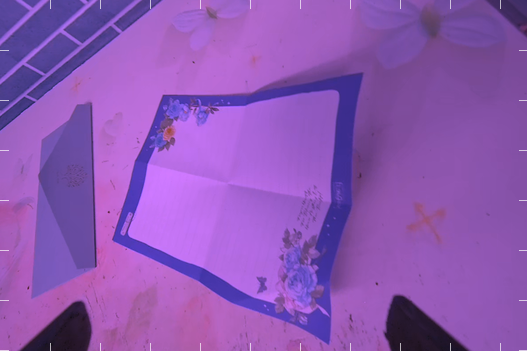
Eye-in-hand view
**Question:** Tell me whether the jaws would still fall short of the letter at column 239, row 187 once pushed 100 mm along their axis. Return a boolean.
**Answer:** true

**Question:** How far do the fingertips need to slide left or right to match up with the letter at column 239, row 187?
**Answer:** 8 mm to the right

